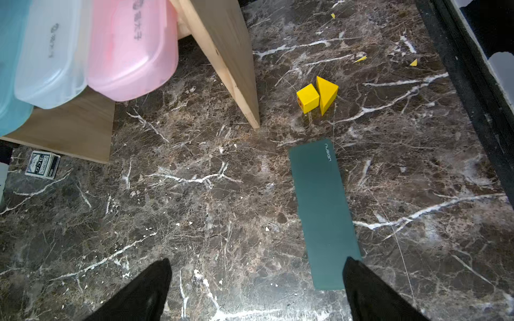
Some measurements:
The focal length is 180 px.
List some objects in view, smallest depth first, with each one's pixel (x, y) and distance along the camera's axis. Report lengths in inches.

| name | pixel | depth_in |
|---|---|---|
| pink plastic container | [133, 52] | 5.2 |
| clear white plastic container | [51, 70] | 6.1 |
| dark green rectangular box | [325, 216] | 10.3 |
| yellow triangular block | [328, 91] | 11.6 |
| yellow cube block | [308, 98] | 11.9 |
| wooden shelf | [81, 127] | 15.6 |

